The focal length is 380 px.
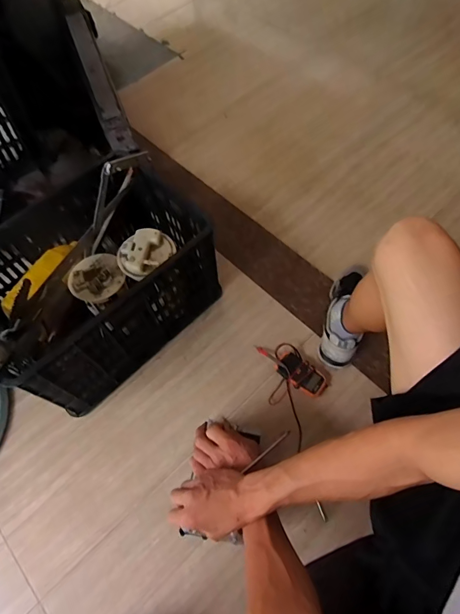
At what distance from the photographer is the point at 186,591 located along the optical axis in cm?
71.0

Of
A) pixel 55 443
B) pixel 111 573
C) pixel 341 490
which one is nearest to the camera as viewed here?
pixel 341 490

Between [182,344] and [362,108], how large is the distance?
3.235 feet

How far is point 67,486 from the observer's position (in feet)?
2.689

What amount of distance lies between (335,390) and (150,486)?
455 millimetres

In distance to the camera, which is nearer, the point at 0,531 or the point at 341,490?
the point at 341,490

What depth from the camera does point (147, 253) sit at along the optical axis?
0.768m

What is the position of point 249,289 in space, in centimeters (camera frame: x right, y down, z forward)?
(5.2, -4.5, 101.2)

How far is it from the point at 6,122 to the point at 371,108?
107.4cm

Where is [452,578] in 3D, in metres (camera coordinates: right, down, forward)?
(0.226, 0.276, 0.389)

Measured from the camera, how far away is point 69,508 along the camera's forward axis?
0.798 m

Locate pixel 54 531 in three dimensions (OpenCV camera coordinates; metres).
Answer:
(-0.358, 0.459, 0.782)

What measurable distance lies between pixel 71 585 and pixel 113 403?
13.79 inches

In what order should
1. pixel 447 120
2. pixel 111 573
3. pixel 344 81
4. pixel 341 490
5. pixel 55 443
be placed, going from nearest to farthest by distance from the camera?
pixel 341 490 < pixel 111 573 < pixel 55 443 < pixel 447 120 < pixel 344 81

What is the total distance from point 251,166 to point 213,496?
1000mm

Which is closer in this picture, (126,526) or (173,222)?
(126,526)

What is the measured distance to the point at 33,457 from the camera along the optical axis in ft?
2.776

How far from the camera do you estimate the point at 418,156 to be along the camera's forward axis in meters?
1.169

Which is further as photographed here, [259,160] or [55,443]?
[259,160]

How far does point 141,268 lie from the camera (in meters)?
0.756

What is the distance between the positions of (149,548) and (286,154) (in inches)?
45.19

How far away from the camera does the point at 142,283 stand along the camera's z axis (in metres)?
0.755

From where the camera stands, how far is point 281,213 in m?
1.147
